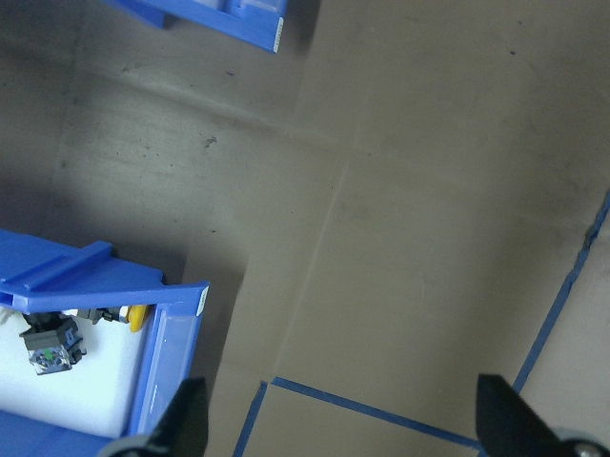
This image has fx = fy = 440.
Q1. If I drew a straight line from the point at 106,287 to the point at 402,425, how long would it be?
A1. roughly 31.7 centimetres

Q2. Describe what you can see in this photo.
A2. A brownish, matte surface marked with strips of blue tape fills most of the view. On the left is part of a blue plastic bin with a white bottom, holding a small dark component and something with a yellow part, and the edge of another blue plastic item shows at the top. Dark gripper tips poke in at the bottom edge.

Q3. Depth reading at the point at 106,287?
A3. roughly 35.1 centimetres

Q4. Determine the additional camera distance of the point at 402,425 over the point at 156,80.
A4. roughly 6.3 centimetres

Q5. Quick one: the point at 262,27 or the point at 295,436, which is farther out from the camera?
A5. the point at 295,436

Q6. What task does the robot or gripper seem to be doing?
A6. It seems to be picking up or sorting small parts kept in plastic bins.

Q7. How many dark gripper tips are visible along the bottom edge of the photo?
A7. Two

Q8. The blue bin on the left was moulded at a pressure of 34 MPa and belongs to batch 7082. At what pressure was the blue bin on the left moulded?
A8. The blue bin on the left was moulded at 34 MPa.

